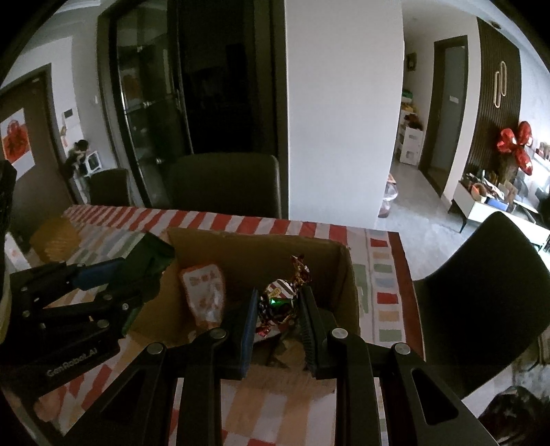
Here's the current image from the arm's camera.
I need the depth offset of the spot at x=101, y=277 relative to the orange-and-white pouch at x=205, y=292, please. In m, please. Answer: Approximately -0.15 m
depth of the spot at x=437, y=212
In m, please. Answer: Approximately 1.79 m
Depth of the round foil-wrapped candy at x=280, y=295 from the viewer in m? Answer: Approximately 0.11 m
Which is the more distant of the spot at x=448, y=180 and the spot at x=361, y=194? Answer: The spot at x=448, y=180
